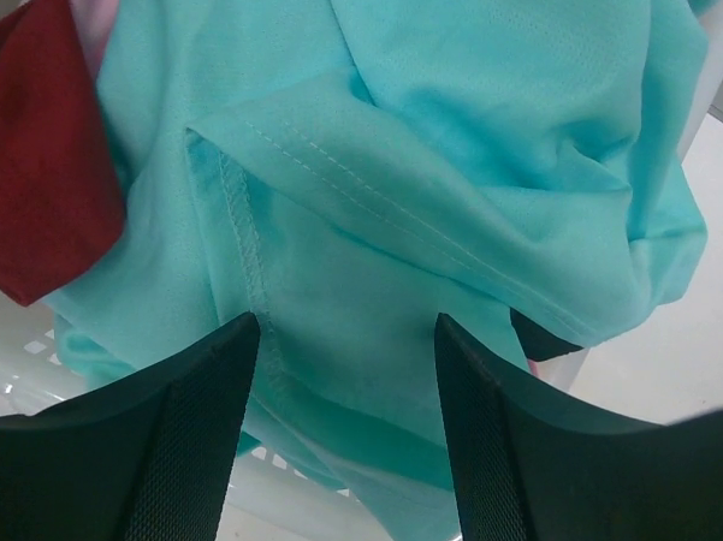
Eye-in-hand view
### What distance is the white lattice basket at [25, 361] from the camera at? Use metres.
0.184 metres

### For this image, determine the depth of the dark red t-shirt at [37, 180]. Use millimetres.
149 millimetres

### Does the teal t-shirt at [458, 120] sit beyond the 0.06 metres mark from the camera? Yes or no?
Yes

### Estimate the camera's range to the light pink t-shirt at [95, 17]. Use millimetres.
164 millimetres

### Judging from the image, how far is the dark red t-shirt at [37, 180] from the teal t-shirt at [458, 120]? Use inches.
5.2 inches

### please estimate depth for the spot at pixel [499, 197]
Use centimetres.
13.5 centimetres

